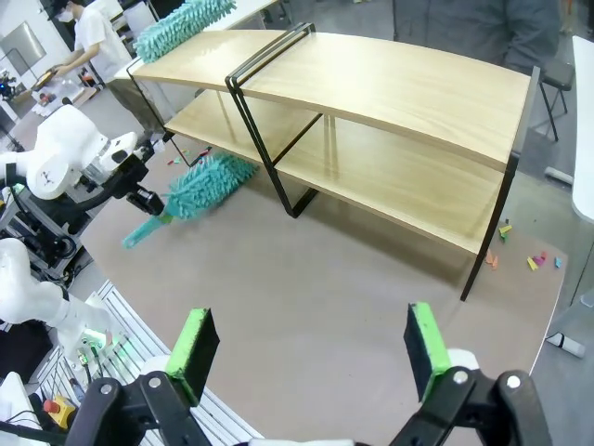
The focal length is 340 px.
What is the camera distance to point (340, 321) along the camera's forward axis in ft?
1.942

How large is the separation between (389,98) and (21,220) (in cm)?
280.7

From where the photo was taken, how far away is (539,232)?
4.394 feet

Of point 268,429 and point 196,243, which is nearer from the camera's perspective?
point 268,429

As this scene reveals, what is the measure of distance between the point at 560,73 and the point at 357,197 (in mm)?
1464

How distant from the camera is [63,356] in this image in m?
0.841

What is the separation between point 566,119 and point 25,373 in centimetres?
403.9

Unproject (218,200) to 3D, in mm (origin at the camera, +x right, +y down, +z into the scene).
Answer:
(-194, -70, 799)

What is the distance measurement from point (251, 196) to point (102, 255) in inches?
18.66

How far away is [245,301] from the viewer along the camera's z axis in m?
0.664

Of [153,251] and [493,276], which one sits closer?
[493,276]

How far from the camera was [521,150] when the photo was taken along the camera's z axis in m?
0.287

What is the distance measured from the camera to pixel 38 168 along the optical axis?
18.06 inches

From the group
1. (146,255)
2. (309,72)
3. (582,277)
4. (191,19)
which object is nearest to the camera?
(309,72)

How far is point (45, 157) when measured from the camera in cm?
46.7

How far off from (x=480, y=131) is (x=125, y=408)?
37.9cm

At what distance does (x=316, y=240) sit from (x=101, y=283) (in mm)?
1880

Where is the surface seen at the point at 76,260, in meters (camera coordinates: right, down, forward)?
(-1.666, 0.236, 2.135)

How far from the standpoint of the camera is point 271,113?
2.395ft

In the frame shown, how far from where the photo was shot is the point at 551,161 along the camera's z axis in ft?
5.032

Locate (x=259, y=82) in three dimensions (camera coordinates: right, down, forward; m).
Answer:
(-0.059, -0.225, 0.479)

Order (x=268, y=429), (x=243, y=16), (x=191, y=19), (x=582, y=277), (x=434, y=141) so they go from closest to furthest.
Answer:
(x=434, y=141) → (x=268, y=429) → (x=191, y=19) → (x=582, y=277) → (x=243, y=16)

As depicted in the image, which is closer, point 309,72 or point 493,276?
point 309,72
